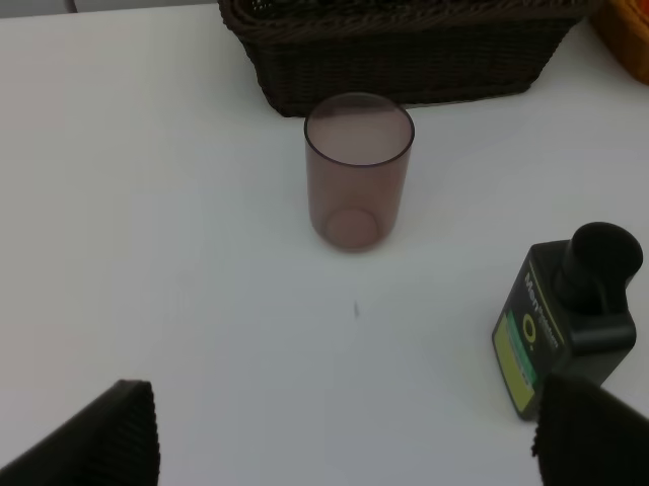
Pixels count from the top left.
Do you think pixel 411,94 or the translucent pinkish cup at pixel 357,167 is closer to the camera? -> the translucent pinkish cup at pixel 357,167
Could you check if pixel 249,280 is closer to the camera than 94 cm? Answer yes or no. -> yes
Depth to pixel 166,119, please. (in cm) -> 51.5 cm
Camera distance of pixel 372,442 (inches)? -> 13.7 in
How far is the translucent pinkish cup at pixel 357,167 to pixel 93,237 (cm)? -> 20.6 cm
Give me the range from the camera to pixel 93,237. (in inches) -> 17.2 in
